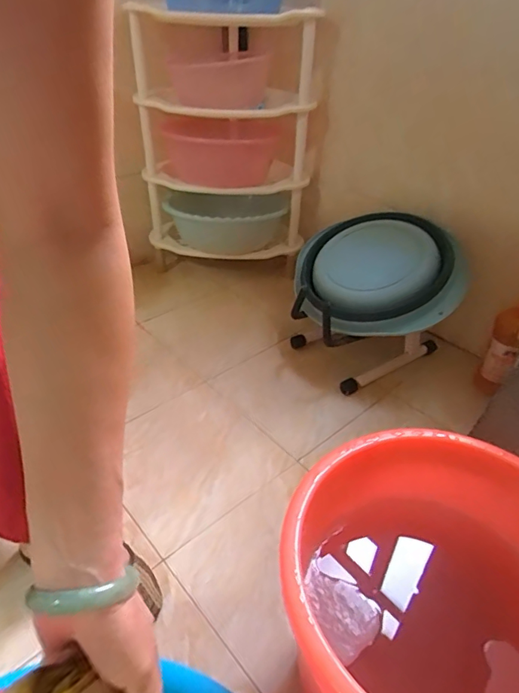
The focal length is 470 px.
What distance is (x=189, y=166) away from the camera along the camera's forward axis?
4.799 ft

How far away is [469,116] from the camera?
0.984 m

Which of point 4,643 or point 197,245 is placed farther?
point 197,245

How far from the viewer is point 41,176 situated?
23.5cm

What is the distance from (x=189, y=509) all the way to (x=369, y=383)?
1.613ft

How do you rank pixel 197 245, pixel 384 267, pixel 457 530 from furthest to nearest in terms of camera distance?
1. pixel 197 245
2. pixel 384 267
3. pixel 457 530

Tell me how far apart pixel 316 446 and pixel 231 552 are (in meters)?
0.269

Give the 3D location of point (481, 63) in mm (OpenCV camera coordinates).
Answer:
(440, -563, 909)

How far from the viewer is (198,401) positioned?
1.034 metres

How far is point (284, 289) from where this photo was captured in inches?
52.66

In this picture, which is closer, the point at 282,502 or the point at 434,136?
the point at 282,502

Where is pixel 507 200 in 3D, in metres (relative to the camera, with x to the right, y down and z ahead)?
(0.516, -0.305, 0.961)

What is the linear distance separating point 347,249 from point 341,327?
0.673 feet

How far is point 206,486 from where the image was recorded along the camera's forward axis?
871mm

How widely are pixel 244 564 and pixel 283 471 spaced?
20.0cm

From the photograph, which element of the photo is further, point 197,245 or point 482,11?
point 197,245

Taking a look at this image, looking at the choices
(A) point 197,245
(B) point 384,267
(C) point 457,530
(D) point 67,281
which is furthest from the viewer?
(A) point 197,245

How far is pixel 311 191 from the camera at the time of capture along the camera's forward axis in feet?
4.500

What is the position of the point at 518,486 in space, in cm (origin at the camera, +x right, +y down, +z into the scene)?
(28.8, 15.5, 52.6)

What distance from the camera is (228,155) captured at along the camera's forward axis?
1.387 metres

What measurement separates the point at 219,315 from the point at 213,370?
24.2 cm

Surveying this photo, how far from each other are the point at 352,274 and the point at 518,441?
54.1 centimetres

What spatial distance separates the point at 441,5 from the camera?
100.0 centimetres
